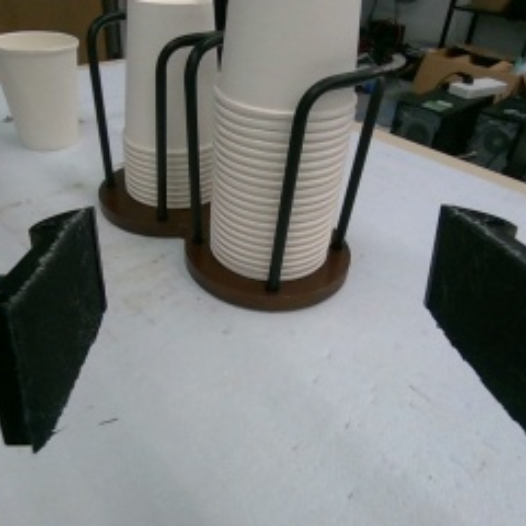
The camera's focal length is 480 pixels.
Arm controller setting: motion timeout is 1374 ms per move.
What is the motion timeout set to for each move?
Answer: 1374 ms
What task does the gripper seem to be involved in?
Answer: Handling or stacking paper cups
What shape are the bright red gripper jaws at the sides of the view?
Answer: The gripper jaws are black, not red, and look like flat, angled plates.
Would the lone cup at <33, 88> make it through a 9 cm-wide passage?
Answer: yes
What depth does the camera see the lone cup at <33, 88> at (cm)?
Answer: 40.7
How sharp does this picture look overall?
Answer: The picture is somewhat soft and grainy, though the main objects are still easy to make out.
